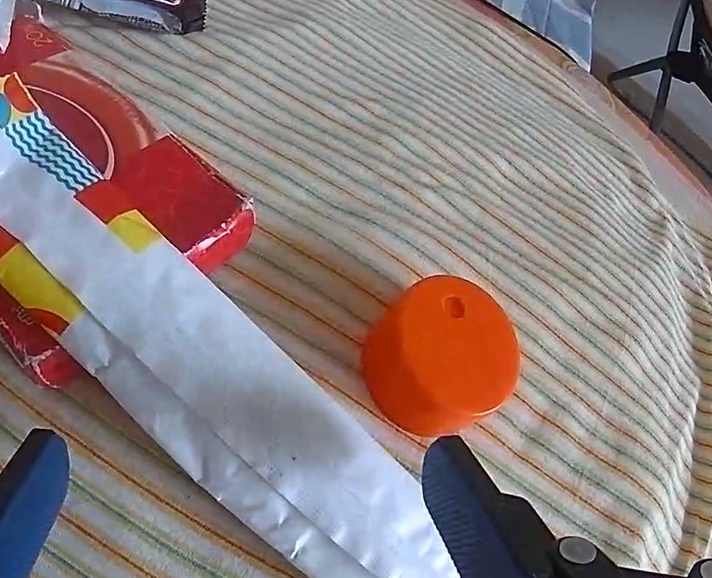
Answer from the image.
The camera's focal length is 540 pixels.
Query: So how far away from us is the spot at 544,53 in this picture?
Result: Roughly 42.0 cm.
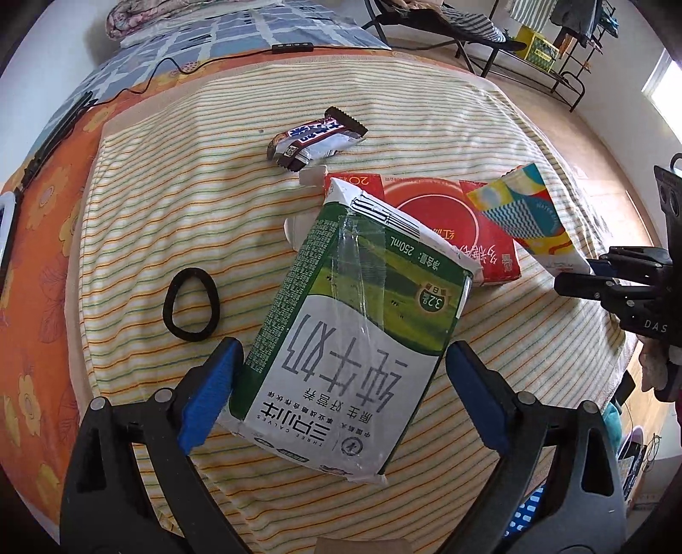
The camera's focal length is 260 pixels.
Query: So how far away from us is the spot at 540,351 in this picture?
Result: Roughly 15.2 cm.
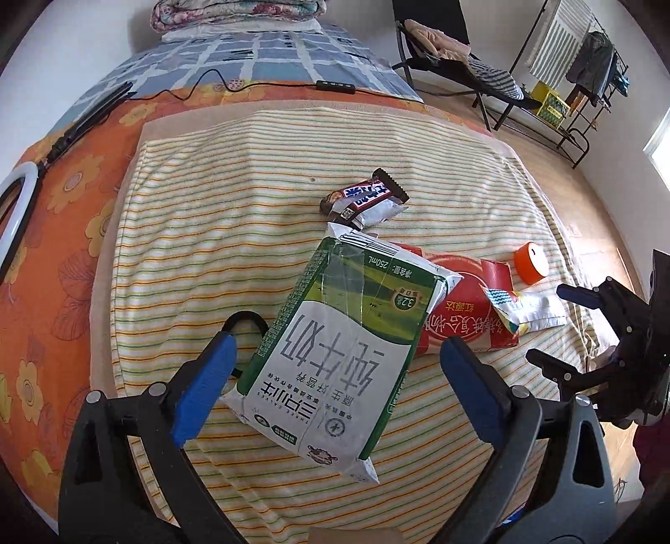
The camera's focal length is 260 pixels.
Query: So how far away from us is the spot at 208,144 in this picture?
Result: Roughly 22.0 cm.
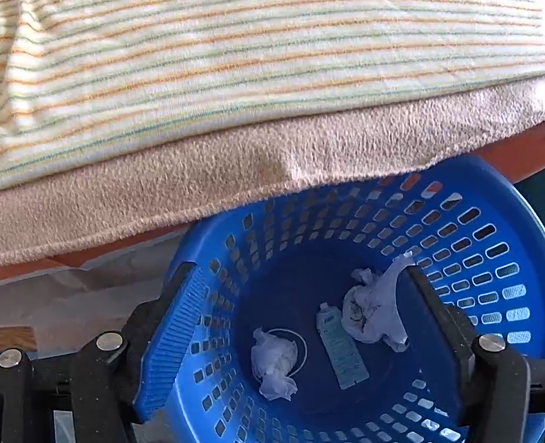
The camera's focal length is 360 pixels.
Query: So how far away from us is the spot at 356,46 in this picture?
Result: Roughly 15.1 cm.
